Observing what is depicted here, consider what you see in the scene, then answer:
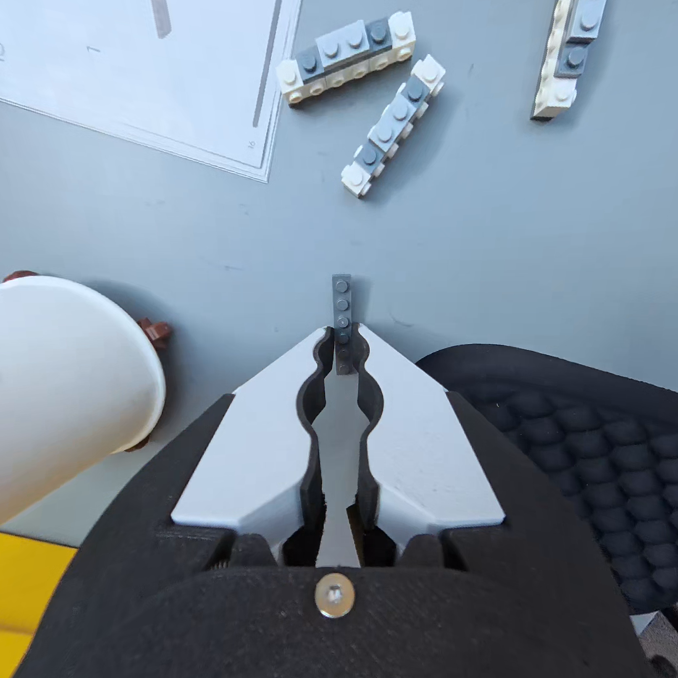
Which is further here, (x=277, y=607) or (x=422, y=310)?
(x=422, y=310)

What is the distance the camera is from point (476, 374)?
142mm

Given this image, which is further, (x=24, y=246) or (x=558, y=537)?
(x=24, y=246)

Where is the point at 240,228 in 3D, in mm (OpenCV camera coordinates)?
(-43, -47, 152)

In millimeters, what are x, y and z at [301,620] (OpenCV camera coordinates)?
(-5, 40, 45)

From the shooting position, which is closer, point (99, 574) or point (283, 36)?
point (99, 574)

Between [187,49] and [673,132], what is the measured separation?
0.606ft

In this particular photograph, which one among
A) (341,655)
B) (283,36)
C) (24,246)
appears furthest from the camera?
(24,246)

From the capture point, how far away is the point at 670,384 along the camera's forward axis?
0.153m

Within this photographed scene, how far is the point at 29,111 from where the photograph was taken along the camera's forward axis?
146mm

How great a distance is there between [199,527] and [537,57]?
0.591ft

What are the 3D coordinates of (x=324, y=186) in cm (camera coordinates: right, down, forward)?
(-0.6, -6.2, 14.5)

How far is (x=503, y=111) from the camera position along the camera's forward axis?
13.3 cm

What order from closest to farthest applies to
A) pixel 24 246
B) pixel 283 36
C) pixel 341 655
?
pixel 341 655 < pixel 283 36 < pixel 24 246

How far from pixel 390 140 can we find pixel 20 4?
0.148m

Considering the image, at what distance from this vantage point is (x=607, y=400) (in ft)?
0.458

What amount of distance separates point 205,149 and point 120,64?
4.1cm

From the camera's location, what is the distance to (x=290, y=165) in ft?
0.472

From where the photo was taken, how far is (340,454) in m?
0.178

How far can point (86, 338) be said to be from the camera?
13.0 cm

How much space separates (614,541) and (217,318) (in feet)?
0.730

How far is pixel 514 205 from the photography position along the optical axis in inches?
5.53

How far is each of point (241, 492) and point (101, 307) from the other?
0.118 metres
